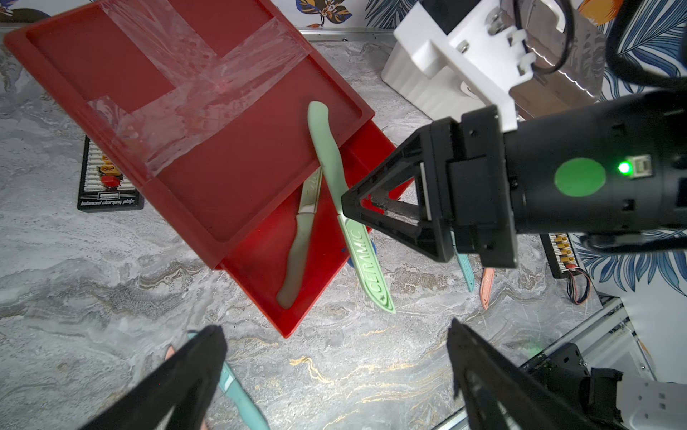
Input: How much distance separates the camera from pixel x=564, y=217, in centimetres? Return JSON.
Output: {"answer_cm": 11.7}
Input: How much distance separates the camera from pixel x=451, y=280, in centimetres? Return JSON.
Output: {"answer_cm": 46.1}
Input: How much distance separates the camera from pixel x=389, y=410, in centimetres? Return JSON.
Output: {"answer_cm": 37.4}
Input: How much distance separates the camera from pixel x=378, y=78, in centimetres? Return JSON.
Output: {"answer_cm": 54.0}
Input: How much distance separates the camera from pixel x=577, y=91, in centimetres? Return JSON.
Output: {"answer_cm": 37.9}
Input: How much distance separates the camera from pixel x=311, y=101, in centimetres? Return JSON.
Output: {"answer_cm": 20.9}
